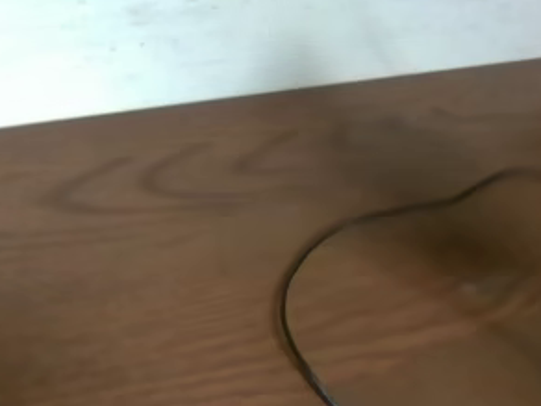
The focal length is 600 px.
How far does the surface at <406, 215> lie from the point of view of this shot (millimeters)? 661
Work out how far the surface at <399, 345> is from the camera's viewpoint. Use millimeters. 545
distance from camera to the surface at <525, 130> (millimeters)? 837
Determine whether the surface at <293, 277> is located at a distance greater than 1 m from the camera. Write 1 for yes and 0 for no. 0
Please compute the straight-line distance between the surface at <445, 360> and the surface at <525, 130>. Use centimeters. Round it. 41
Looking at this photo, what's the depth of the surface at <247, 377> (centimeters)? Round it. 48
